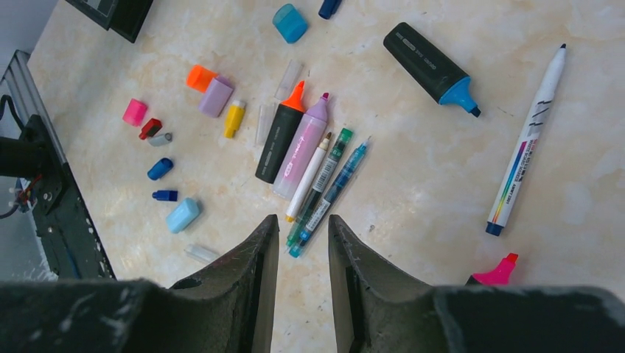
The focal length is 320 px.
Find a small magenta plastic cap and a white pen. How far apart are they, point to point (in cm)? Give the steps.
Small magenta plastic cap: pixel (137, 108), depth ≈ 41.9 cm
White pen: pixel (541, 104), depth ≈ 20.6 cm
Offset across the image ≈ 38.4 cm
Depth offset = 41.9 - 20.6 = 21.3 cm
Distance = sqrt(offset across the image^2 + depth offset^2) = sqrt(38.4^2 + 21.3^2) = 43.9 cm
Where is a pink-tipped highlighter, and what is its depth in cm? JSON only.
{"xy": [495, 277], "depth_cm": 20.3}
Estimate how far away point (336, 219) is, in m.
0.137
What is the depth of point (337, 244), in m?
0.109
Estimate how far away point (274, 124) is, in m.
0.300
